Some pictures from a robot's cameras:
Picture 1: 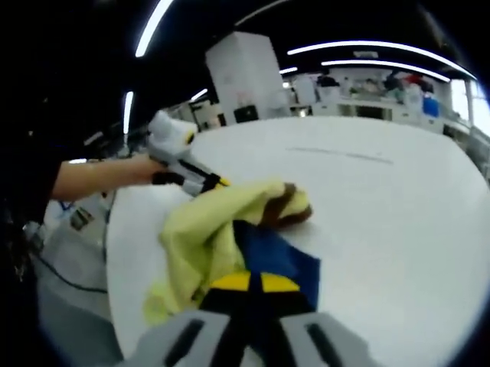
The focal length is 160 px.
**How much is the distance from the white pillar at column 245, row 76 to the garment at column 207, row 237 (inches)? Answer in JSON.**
{"result_in": 120.2}

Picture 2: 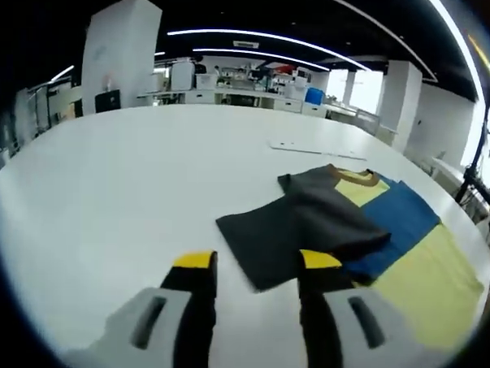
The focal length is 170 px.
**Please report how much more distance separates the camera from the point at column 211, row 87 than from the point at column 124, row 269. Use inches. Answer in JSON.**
{"result_in": 74.8}

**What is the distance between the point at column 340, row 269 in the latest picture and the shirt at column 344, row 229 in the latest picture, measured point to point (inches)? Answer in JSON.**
{"result_in": 4.2}

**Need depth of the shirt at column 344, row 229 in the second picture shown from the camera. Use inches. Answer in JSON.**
{"result_in": 6.5}

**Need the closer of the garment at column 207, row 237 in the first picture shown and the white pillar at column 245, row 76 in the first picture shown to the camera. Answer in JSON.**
{"result": "garment"}

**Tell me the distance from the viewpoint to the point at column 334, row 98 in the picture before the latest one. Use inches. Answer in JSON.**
{"result_in": 69.3}

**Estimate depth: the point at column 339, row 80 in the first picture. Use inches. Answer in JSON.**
{"result_in": 158.8}

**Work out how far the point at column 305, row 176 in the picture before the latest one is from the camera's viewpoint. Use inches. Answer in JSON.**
{"result_in": 11.8}

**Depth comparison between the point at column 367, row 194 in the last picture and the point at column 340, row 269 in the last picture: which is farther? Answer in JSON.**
{"result": "point at column 367, row 194 in the last picture"}

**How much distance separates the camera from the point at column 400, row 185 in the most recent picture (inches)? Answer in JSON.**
{"result_in": 11.0}

